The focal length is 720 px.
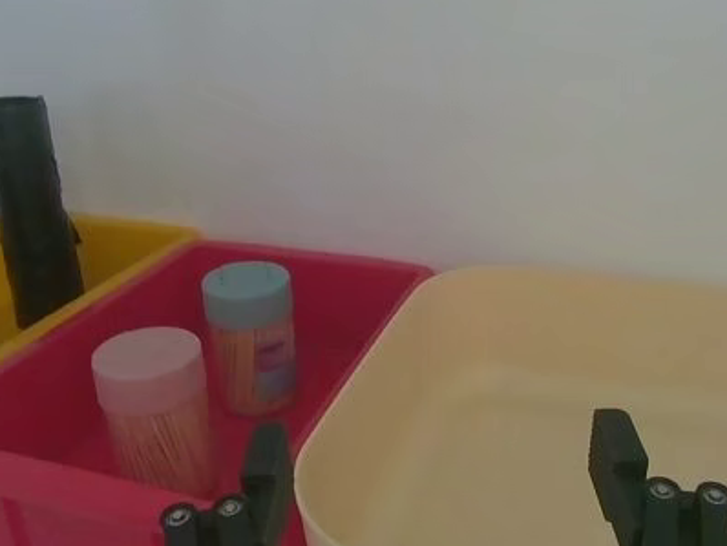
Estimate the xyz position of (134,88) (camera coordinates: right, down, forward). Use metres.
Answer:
(-0.157, -0.127, 0.507)

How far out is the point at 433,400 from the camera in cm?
41.4

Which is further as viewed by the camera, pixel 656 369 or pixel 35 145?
pixel 35 145

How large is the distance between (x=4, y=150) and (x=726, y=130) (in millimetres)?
420

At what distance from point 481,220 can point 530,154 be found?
0.170 feet

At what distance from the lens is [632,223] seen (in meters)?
0.409

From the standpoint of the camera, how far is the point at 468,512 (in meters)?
0.348

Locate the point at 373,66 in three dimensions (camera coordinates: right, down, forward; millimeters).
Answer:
(7, -125, 436)

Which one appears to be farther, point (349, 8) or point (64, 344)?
point (349, 8)

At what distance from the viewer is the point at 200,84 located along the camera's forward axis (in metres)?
0.487

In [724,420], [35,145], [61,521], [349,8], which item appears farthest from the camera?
[35,145]

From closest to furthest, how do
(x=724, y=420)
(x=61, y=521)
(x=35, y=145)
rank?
(x=61, y=521), (x=724, y=420), (x=35, y=145)

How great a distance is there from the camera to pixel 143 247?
0.532m

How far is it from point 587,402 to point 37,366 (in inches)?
11.93

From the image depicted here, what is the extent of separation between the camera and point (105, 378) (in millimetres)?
323

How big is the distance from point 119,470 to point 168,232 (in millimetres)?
212

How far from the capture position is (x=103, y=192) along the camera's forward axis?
1.816ft

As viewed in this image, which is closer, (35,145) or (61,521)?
(61,521)

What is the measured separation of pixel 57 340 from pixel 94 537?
5.02 inches

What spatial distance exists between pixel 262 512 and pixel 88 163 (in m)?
0.455

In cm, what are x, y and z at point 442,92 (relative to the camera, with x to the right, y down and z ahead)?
(4.8, -10.7, 42.5)

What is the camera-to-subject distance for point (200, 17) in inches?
18.40

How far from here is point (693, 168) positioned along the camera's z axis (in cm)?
38.5
